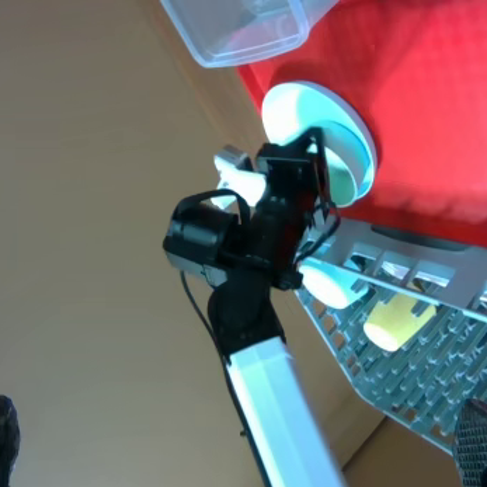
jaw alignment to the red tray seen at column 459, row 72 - 19.6 centimeters to the right / 4.9 centimeters up
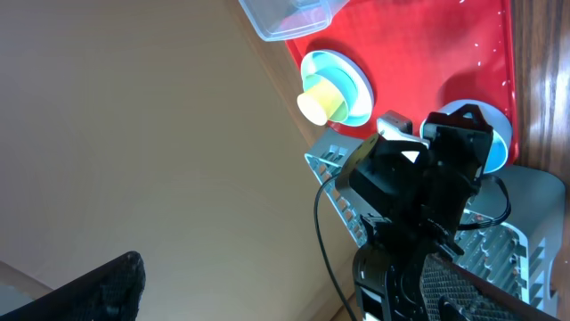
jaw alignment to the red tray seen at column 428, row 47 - 20.2 centimeters to the right / 4.7 centimeters up
